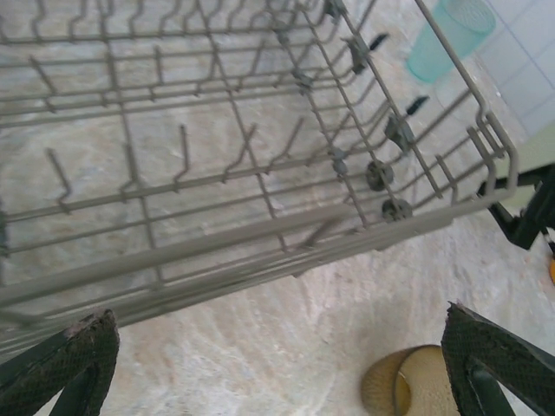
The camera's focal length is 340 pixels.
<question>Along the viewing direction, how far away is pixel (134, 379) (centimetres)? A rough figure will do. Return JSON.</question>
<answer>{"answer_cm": 27}</answer>
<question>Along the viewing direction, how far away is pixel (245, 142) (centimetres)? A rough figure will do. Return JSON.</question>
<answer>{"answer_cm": 38}</answer>
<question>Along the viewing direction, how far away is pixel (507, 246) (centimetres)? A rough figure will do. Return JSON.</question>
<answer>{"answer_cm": 41}</answer>
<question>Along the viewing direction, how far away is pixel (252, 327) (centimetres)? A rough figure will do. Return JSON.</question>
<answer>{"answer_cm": 30}</answer>
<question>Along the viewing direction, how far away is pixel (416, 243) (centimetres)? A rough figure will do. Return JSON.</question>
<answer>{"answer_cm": 38}</answer>
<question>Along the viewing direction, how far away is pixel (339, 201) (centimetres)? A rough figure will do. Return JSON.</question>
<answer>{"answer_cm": 38}</answer>
